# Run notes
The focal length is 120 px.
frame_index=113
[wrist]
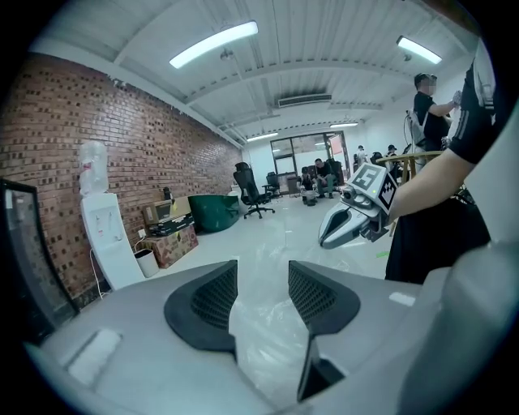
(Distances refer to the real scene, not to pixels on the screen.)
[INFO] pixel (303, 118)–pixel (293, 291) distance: 4.7 metres
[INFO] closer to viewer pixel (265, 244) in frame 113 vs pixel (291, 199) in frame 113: pixel (265, 244) in frame 113
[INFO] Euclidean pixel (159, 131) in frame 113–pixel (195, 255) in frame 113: 1.9 metres
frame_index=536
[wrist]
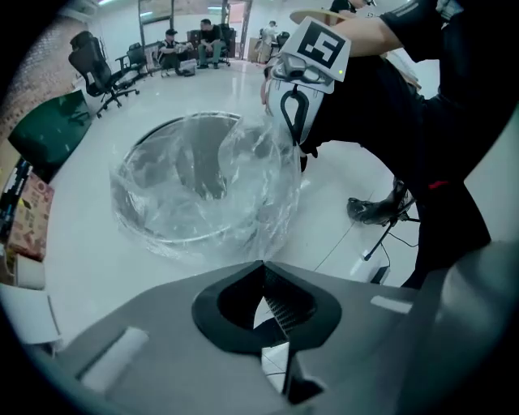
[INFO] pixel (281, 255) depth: 0.4 metres
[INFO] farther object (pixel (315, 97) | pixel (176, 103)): pixel (176, 103)
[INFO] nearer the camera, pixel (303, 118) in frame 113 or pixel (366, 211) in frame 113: pixel (366, 211) in frame 113
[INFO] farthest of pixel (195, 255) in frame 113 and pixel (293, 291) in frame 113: pixel (195, 255) in frame 113
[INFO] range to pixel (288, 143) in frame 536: 0.2 metres
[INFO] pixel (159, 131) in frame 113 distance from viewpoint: 1.4 metres
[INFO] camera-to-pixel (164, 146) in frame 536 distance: 0.2 metres
